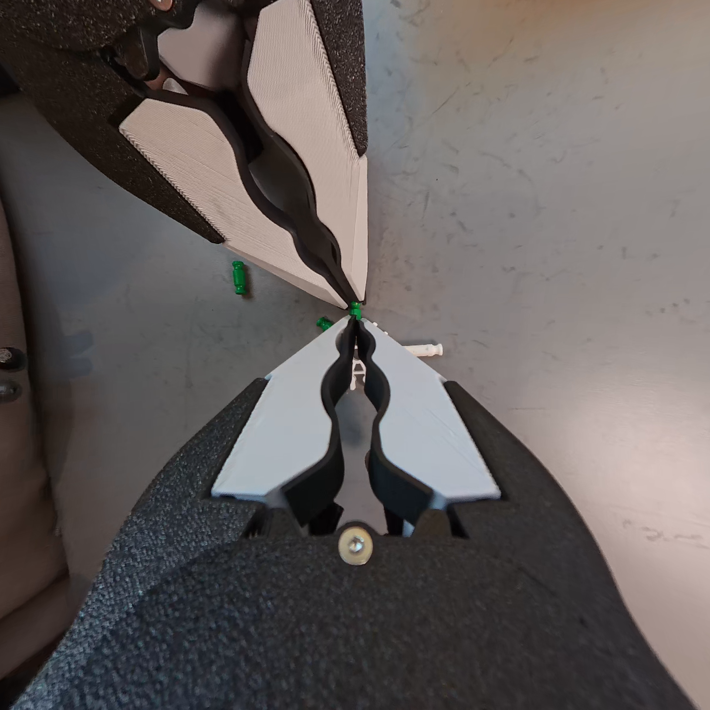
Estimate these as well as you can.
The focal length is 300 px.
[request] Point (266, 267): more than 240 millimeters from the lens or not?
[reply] No.
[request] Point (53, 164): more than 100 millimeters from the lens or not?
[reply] Yes.
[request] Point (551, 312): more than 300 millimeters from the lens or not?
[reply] No.
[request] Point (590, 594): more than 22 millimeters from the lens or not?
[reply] Yes.
